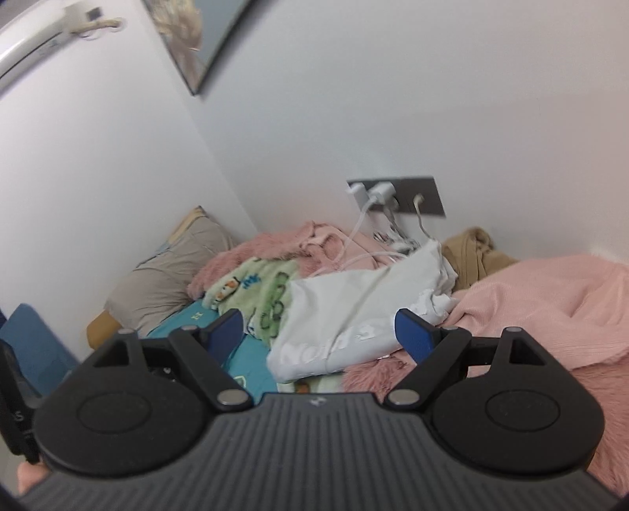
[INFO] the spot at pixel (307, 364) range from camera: 14.7 inches
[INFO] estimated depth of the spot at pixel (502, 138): 14.4 inches
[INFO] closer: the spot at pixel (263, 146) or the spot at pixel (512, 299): the spot at pixel (512, 299)
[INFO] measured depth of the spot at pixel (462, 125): 16.1 inches
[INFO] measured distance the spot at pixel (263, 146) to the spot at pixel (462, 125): 27.0 inches
